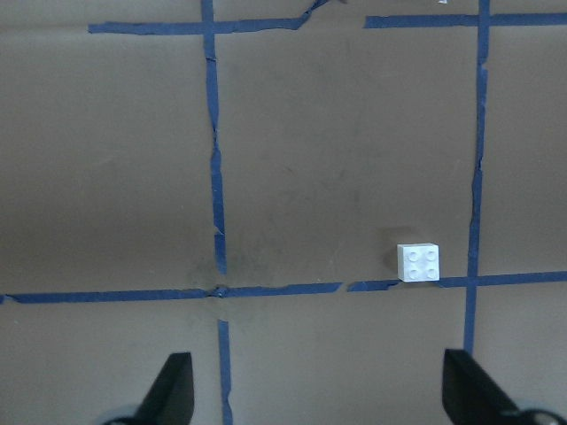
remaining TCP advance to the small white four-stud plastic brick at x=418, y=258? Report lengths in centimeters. 20.6
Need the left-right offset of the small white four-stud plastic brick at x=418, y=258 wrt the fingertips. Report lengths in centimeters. 10.6 right
